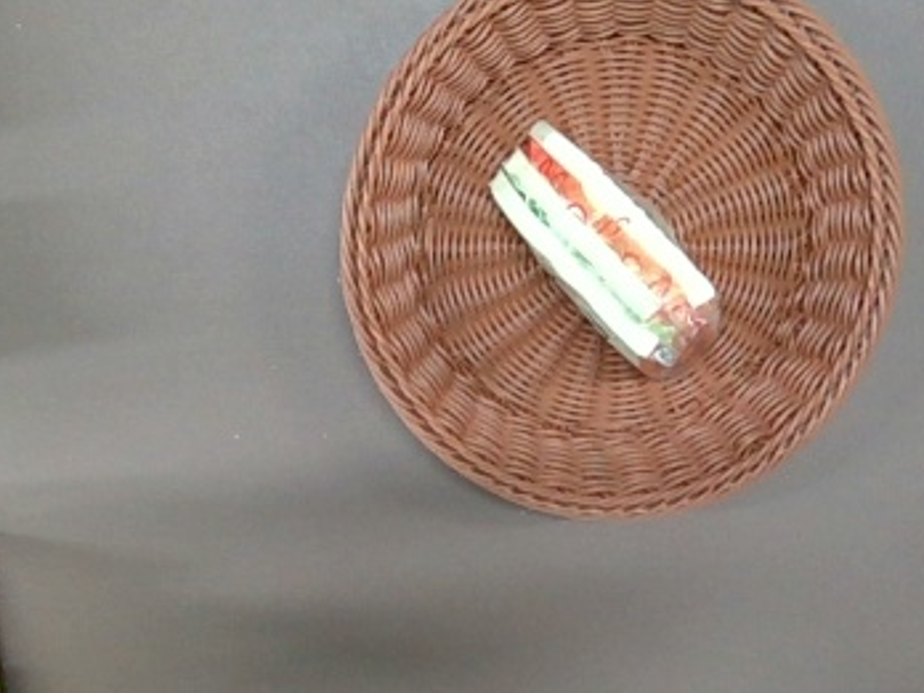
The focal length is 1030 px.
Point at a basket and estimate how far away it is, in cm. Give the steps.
Location: (715, 96)
Edge pixels: (343, 229), (901, 229)
Size in the image = 901 - 343 = 558 px
Actual size ≈ 29.0 cm
Depth = focal length × actual size / size in the image = 1030 × 29.0 / 558 = 53.5 cm
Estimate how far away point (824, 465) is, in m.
0.623
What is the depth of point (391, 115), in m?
0.524
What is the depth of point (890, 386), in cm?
61.0
